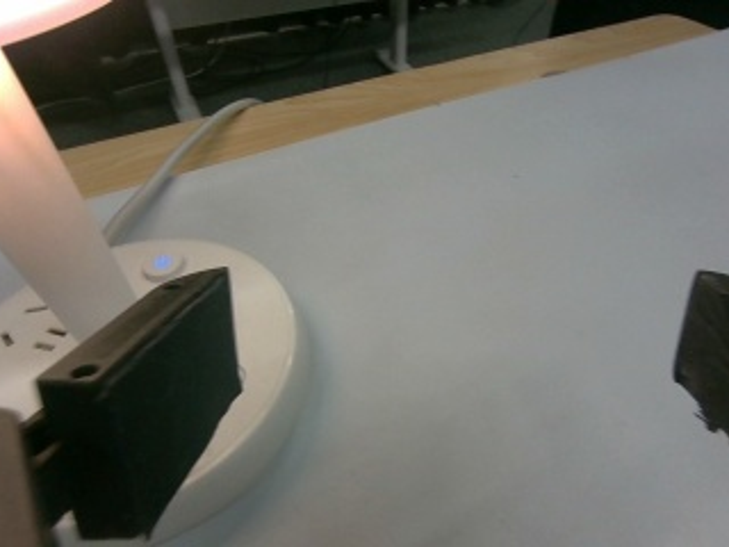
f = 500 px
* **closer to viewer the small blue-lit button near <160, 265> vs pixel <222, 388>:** pixel <222, 388>
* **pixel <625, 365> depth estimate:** 199 millimetres
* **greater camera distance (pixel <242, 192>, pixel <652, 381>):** pixel <242, 192>
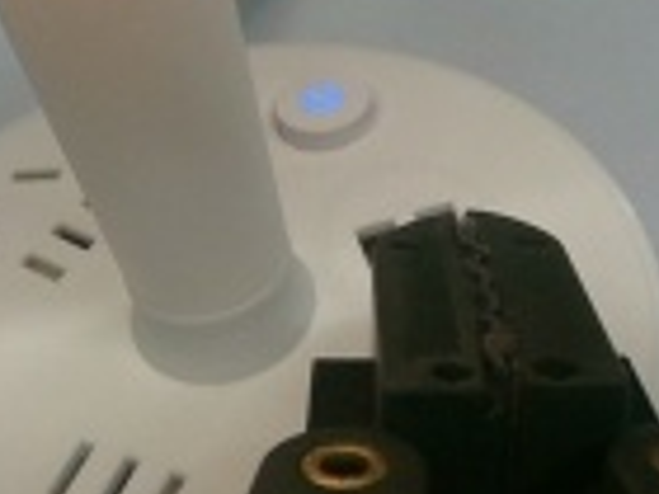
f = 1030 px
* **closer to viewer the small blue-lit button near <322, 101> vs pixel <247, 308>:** pixel <247, 308>
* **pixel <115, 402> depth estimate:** 130 millimetres
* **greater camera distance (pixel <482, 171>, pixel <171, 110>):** pixel <482, 171>
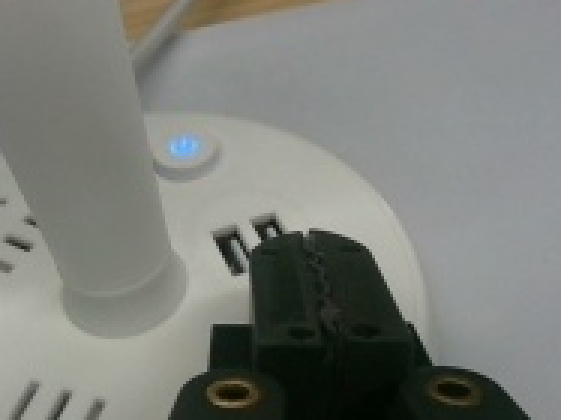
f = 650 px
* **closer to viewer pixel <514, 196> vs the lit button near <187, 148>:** the lit button near <187, 148>
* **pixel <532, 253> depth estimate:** 170 millimetres
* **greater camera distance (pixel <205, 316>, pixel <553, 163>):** pixel <553, 163>
